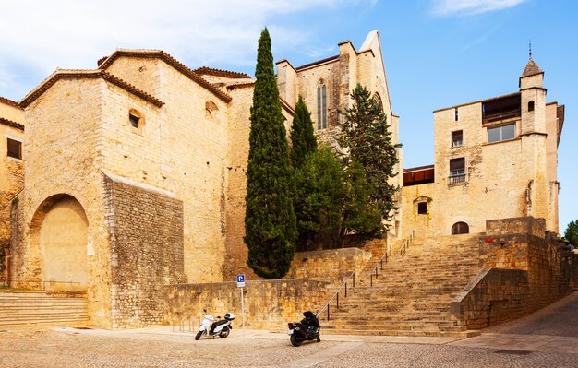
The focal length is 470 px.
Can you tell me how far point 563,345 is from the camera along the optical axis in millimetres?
9867

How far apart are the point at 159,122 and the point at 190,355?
12.1 meters

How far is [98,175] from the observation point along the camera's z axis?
16.3 m

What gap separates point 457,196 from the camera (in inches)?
1223

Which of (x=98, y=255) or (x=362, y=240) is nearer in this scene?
(x=98, y=255)

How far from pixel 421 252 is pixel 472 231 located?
1262 cm

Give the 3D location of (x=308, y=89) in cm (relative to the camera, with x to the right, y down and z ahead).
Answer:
(131, -630, 3088)

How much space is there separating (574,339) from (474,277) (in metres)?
4.40

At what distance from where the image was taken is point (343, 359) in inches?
347

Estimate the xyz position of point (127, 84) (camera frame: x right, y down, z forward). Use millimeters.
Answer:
(-6122, -3789, 17719)

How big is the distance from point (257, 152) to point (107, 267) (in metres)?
7.54

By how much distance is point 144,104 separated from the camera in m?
18.8

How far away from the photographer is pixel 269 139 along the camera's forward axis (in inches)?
776

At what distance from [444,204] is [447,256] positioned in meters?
14.3

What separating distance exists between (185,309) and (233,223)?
6956 mm

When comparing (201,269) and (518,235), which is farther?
(201,269)

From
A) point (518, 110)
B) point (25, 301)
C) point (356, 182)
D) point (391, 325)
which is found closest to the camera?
point (391, 325)

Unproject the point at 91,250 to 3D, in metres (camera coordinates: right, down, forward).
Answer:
(-6.71, 2.26, 15.87)

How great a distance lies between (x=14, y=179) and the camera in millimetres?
22234

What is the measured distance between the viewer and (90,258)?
15797 mm

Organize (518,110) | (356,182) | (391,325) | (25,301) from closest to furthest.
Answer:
(391,325), (25,301), (356,182), (518,110)

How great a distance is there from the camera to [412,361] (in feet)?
27.2
